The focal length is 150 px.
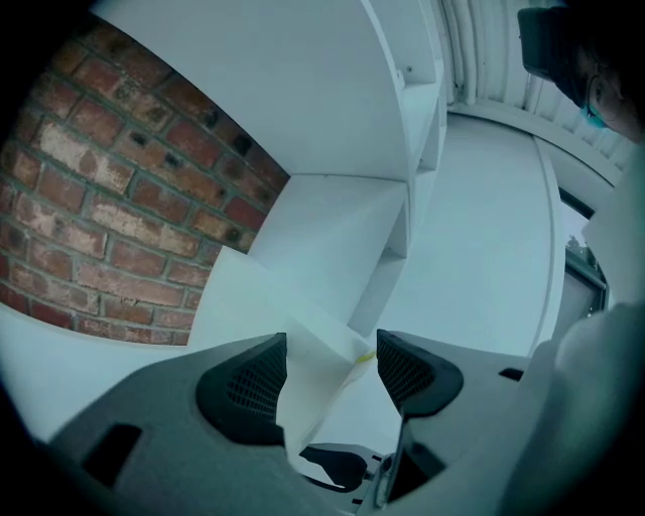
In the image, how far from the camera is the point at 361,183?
0.194m

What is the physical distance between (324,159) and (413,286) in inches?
17.12

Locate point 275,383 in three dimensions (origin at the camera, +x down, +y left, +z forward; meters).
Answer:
(0.070, 0.029, 0.069)

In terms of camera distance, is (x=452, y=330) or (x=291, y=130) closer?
(x=291, y=130)

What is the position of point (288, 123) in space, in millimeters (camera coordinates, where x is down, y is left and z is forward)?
(-167, 48, 151)

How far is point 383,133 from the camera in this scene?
4.63 inches

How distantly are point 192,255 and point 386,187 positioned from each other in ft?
1.186

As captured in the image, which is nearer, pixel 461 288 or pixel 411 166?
pixel 411 166

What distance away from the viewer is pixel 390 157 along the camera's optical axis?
142 millimetres

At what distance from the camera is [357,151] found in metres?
0.157

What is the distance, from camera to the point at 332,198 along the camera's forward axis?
213 mm

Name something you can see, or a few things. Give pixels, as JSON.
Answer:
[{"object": "brick wall", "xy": [111, 222]}]

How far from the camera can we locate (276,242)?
0.792ft

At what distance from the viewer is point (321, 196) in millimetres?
224

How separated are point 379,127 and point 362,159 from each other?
5.4 centimetres

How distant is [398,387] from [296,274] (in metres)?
0.168

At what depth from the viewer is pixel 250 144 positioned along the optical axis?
0.256 metres

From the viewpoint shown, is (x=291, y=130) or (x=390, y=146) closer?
(x=390, y=146)
